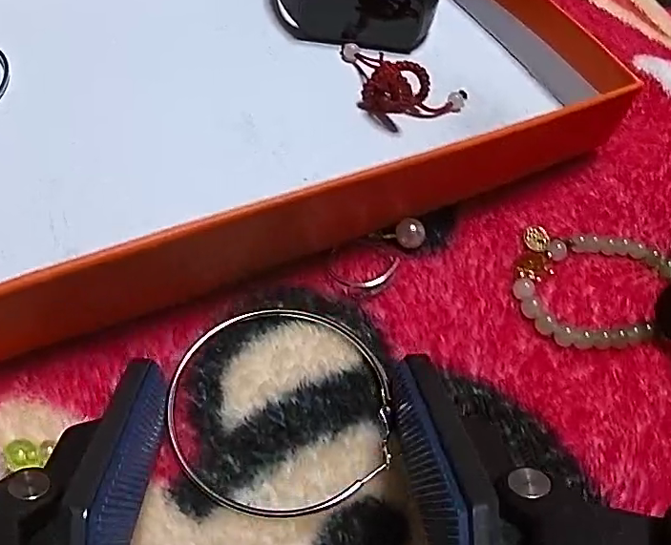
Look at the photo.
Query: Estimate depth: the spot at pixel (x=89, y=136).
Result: I'd say 16.0 centimeters.
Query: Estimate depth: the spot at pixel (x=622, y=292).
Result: I'd say 15.7 centimeters.
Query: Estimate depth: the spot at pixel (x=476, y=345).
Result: I'd say 14.2 centimeters.
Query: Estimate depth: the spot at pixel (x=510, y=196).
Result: I'd say 17.4 centimeters.
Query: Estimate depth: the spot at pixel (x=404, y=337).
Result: I'd say 14.0 centimeters.
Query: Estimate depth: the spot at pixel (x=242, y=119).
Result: I'd say 17.1 centimeters.
